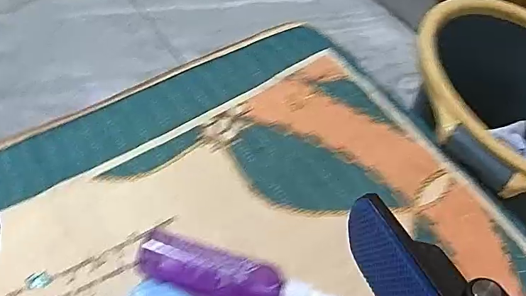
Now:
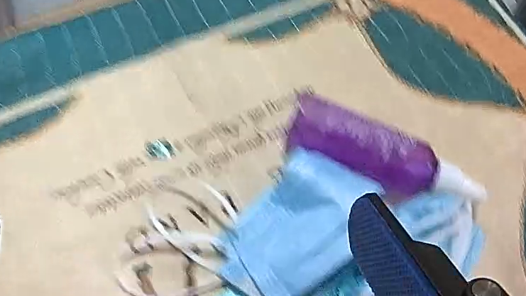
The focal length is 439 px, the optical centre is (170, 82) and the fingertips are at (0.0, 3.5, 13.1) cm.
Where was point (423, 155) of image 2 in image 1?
[265, 278]
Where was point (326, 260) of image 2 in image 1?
out of view
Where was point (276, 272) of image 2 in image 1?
out of view
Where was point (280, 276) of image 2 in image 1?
out of view
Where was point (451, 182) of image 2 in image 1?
out of view
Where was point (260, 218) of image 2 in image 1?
out of view
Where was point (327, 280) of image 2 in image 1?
out of view
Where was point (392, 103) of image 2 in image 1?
[249, 225]
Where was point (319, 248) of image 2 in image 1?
out of view
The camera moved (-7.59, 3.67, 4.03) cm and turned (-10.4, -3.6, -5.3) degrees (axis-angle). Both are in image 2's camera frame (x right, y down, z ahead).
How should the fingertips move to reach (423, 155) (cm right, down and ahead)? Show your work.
Match in image 1: (265, 278)
Lens distortion: too large to triangulate
Estimated depth ≈ 20.7 cm
Right of the camera ≈ 13.7 cm
Down from the camera ≈ 4.0 cm
From the fingertips = (right, down, depth) - fingertips = (13.7, 4.0, 20.7) - (0.0, 3.5, 13.1) = (13.7, 0.5, 7.6) cm
Would the fingertips close on that exact spot? no
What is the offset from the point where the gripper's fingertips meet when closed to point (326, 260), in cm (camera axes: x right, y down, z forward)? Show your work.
Match in image 1: out of view, so can't triangulate
Estimated depth ≈ 17.9 cm
Right of the camera ≈ 7.1 cm
Down from the camera ≈ 8.1 cm
From the fingertips = (right, down, depth) - fingertips = (7.1, 8.1, 17.9) - (0.0, 3.5, 13.1) = (7.1, 4.6, 4.8) cm
Would the fingertips close on that exact spot? no
